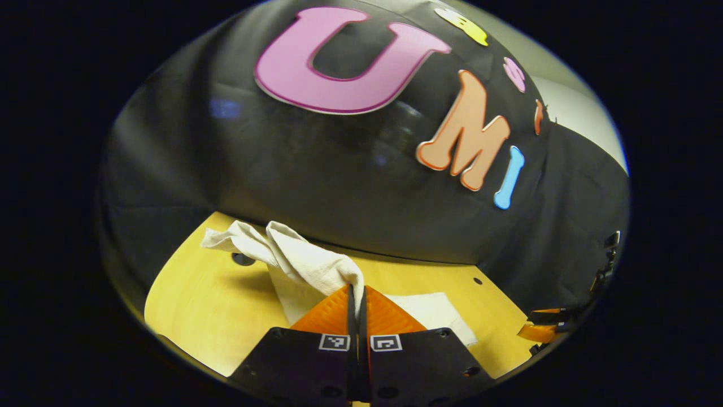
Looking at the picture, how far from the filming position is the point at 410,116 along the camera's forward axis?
0.32 m

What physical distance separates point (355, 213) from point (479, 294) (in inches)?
24.19

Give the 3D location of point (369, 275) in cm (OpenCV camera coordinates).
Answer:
(2.4, 20.6, 45.4)

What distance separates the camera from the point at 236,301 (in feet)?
0.73

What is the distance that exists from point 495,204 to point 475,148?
0.31 metres

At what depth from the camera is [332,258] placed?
164 millimetres

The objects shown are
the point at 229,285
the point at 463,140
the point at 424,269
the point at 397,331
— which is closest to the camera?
the point at 397,331

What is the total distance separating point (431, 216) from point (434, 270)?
0.27 meters

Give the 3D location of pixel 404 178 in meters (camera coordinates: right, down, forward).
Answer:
(0.099, -0.074, 0.395)

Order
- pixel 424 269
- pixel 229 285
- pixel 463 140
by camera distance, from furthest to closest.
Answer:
pixel 424 269 → pixel 463 140 → pixel 229 285

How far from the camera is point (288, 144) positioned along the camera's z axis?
312mm

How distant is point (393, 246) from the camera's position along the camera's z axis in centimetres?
49.4

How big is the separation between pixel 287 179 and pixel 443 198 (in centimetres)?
39.5

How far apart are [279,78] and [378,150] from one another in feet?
0.84

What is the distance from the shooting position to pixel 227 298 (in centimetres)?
21.4

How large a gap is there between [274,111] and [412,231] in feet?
1.53

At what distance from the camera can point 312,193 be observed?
0.39 metres

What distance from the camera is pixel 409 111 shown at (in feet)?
1.02

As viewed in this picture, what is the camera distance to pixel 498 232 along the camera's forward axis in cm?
66.9

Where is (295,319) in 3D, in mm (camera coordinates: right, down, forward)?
(-114, 223, 243)

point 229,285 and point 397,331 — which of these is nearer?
point 397,331

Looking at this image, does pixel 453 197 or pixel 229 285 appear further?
pixel 453 197
